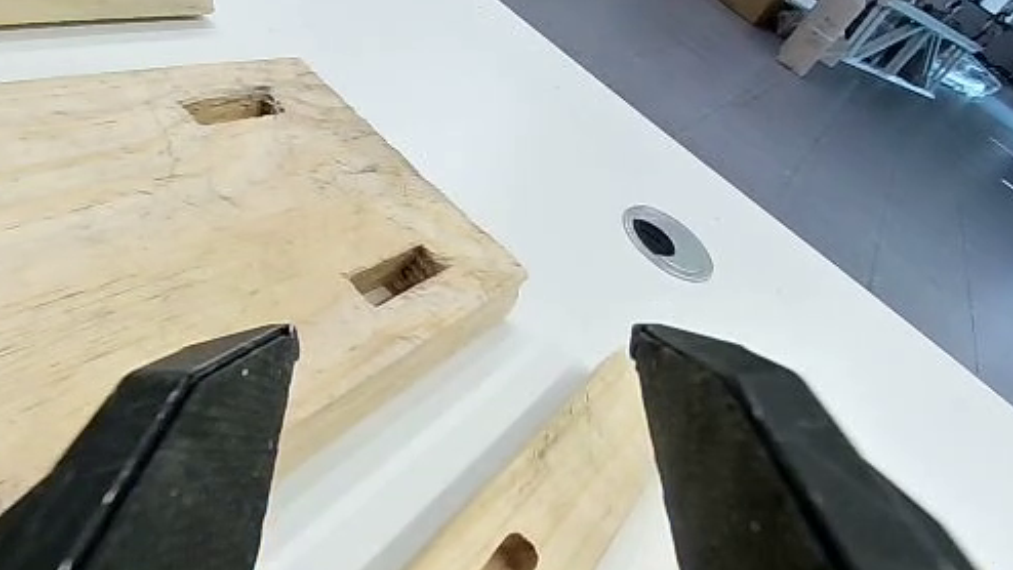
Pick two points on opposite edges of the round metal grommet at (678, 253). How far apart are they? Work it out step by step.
Real size: about 5.7 cm
Edges: (632, 207), (704, 280)
Size in the image = sqrt((704 - 632)^2 + (280 - 207)^2) = 103 px
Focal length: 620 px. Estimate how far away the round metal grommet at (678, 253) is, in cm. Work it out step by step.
Depth = focal length * real size / size in the image = 620 * 5.7 / 103 = 34.3 cm
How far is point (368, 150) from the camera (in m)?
0.24
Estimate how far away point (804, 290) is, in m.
0.38
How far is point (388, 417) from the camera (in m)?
0.20
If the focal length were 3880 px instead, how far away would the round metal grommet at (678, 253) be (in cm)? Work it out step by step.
Depth = focal length * real size / size in the image = 3880 * 5.7 / 103 = 214.7 cm
